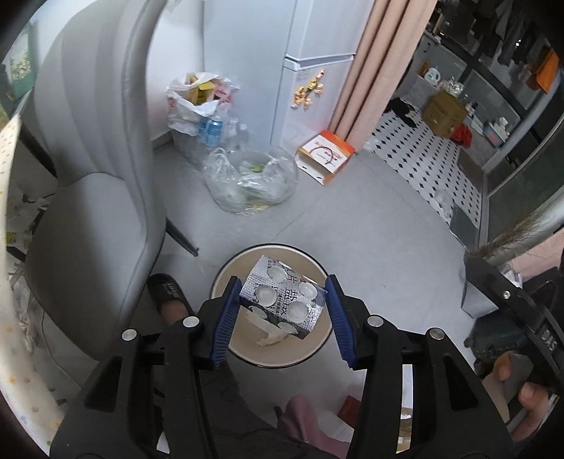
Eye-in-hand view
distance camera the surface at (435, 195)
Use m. Roughly 1.222 meters
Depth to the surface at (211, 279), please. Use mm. Roughly 783 millimeters
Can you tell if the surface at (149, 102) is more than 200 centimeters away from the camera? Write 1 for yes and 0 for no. 0
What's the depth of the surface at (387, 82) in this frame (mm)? Roughly 731 millimeters
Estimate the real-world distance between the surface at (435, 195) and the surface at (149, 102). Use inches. Roughly 70.5 inches
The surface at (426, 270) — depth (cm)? Roughly 94.8 centimeters
